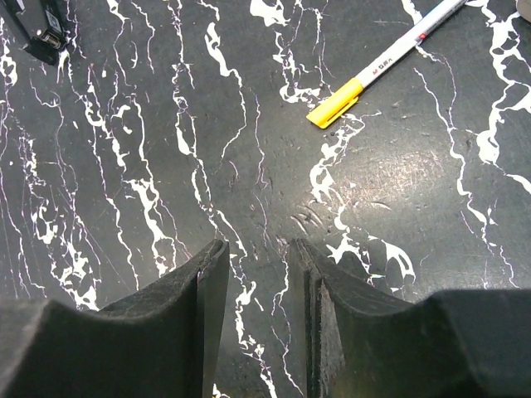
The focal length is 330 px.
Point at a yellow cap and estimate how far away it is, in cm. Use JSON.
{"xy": [343, 99], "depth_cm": 22.5}
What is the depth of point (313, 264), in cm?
10.6
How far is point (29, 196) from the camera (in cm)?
34.6
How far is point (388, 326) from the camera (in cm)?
4.5
